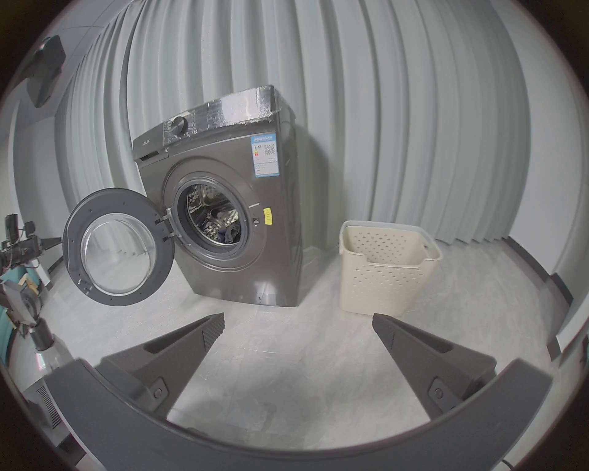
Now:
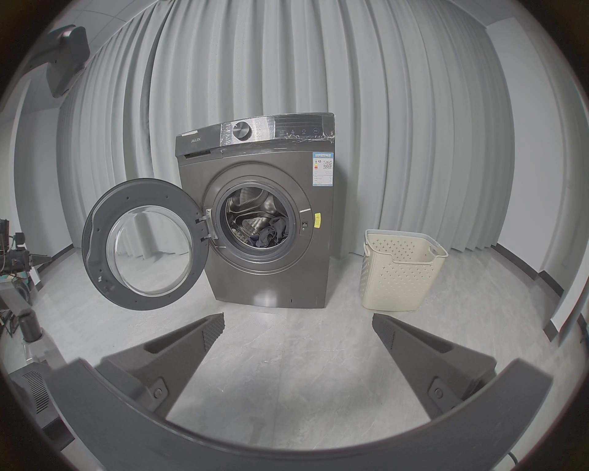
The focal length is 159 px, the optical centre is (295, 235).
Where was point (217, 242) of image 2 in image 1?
[183, 240]
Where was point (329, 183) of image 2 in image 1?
[275, 172]
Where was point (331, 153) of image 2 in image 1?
[273, 134]
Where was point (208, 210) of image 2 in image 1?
[168, 209]
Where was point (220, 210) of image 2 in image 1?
[177, 209]
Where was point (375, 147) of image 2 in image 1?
[361, 124]
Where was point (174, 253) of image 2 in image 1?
hidden
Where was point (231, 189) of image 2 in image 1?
[182, 187]
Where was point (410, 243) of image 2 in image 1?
[400, 237]
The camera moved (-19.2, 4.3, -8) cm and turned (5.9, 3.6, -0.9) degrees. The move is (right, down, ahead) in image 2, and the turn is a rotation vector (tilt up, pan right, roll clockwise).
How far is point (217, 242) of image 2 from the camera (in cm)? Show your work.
Same point in image 1: (183, 240)
Lens distortion: too large to triangulate
Depth by eye ≈ 64.9 cm
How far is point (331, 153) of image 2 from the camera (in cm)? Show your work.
Same point in image 1: (273, 134)
Lens distortion: too large to triangulate
Depth by eye ≈ 46.8 cm
